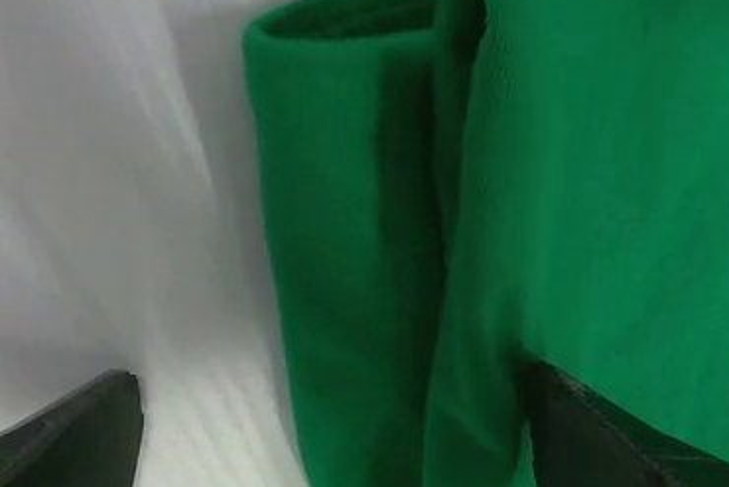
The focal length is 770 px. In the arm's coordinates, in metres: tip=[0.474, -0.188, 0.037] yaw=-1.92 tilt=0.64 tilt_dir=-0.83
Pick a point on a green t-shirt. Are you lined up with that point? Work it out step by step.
Green t-shirt: at (623, 140)
Spot straight below the gripper: (323, 379)
Offset right in the image ≈ 0.061 m
Offset up in the image ≈ 0.045 m
Image right, in the arm's axes = (cos(yaw), sin(yaw)) = (cos(-1.92), sin(-1.92)) = (-0.342, -0.940)
Image up, in the arm's axes = (-sin(yaw), cos(yaw)) = (0.940, -0.342)
Move = offset right × image right + offset up × image up = 0.061 × (-0.342, -0.940) + 0.045 × (0.940, -0.342) = (0.021, -0.073) m
New position = tip + move = (0.474, -0.188) + (0.021, -0.073) = (0.495, -0.261) m
Distance to move = √(0.021² + (-0.073)²) = 0.076 m
Lined up (within 0.02 m)? 0.076 ≥ 0.02, so no
